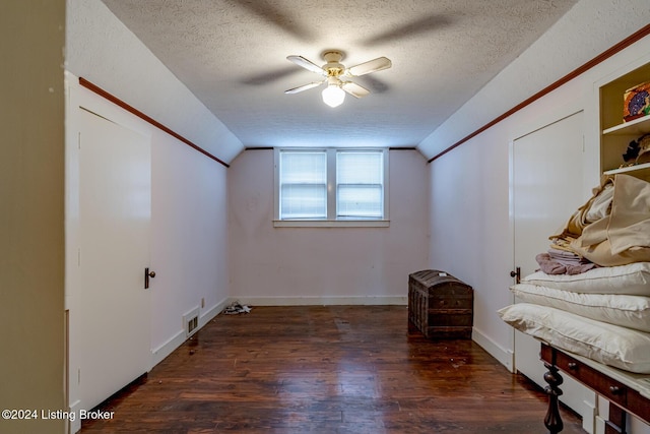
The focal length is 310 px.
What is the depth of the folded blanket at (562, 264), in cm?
151.4
